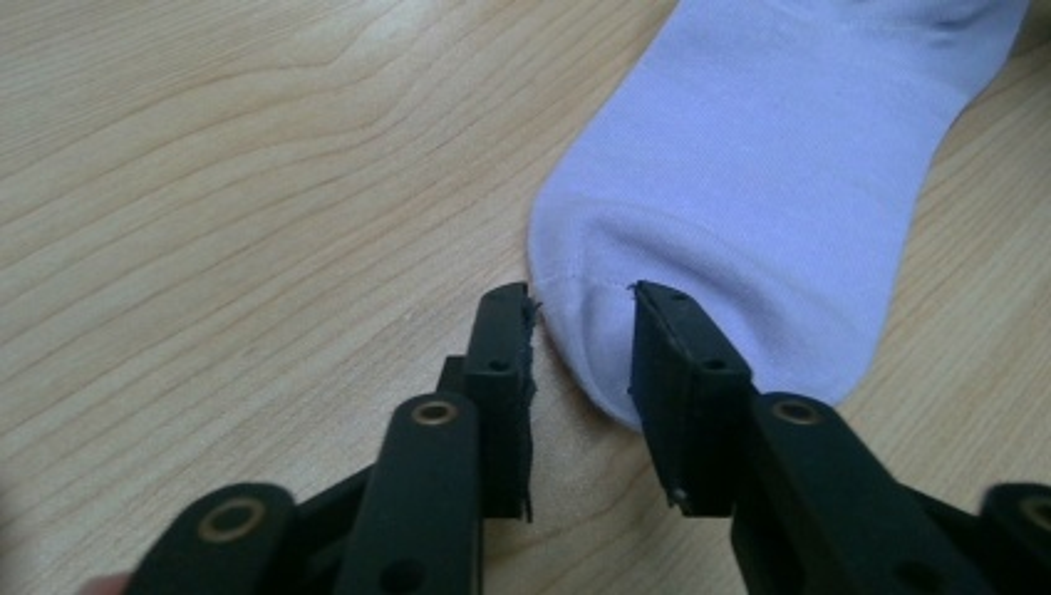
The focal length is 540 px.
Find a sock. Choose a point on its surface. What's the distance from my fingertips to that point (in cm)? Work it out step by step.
Where the fingertips would meet: pixel (573, 307), depth ≈ 11.2 cm
Sock: pixel (732, 189), depth ≈ 13.2 cm
Forward = object depth − fingertip depth = 13.2 − 11.2 = 2.0 cm
Right of the fingertips ≈ 4.1 cm
Down from the fingertips ≈ -2.9 cm
Straight-line distance = √(forward² + right² + down²) = √(2.0² + 4.1² + (-2.9)²) = 5.4 cm
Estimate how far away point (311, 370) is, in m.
0.109
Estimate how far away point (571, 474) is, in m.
0.104
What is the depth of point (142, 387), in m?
0.105
